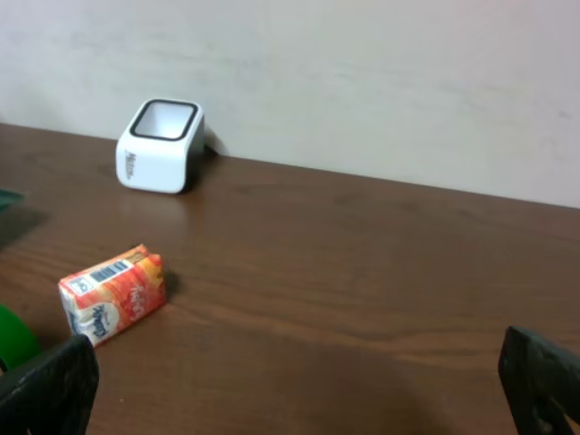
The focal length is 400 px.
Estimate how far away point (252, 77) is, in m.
0.572
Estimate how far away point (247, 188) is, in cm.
54.0
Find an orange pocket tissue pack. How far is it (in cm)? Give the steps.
Position in the image: (111, 294)
Endpoints: (102, 262), (129, 325)
Apparent size = sqrt((129 - 102)**2 + (325 - 262)**2) = 69 px
Real size ~ 5.2 cm
Depth = focal length * real size / apparent size = 400 * 5.2 / 69 = 30.1 cm
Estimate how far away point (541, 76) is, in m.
0.515
